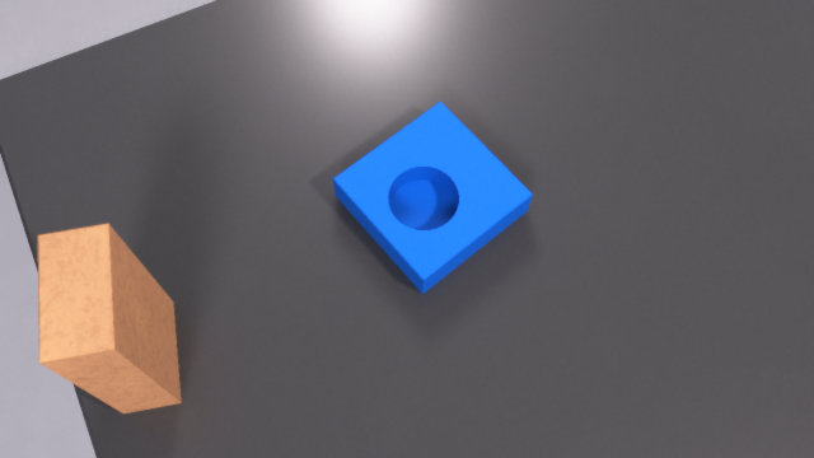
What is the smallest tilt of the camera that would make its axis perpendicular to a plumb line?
67°
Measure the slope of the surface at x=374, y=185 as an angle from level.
0°
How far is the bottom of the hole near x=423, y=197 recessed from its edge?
1.3 centimetres
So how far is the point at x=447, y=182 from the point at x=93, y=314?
16.4 centimetres
